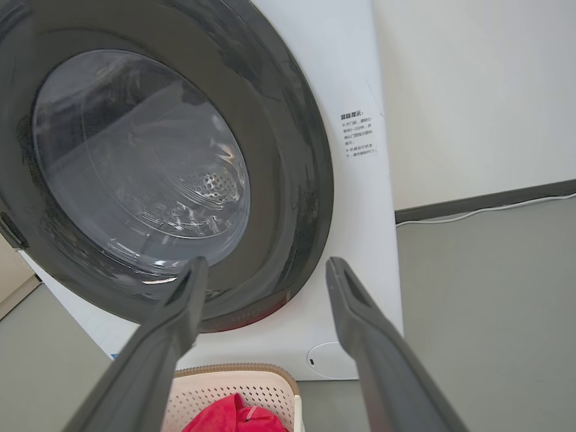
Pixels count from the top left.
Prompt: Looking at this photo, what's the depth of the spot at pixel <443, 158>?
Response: Looks like 706 mm.

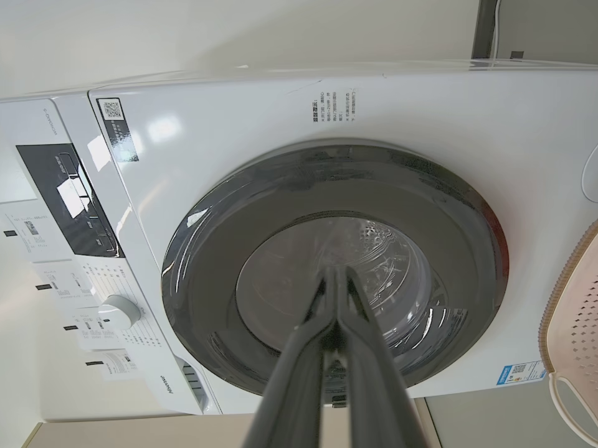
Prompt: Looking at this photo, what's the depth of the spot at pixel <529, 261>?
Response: Looks like 411 mm.

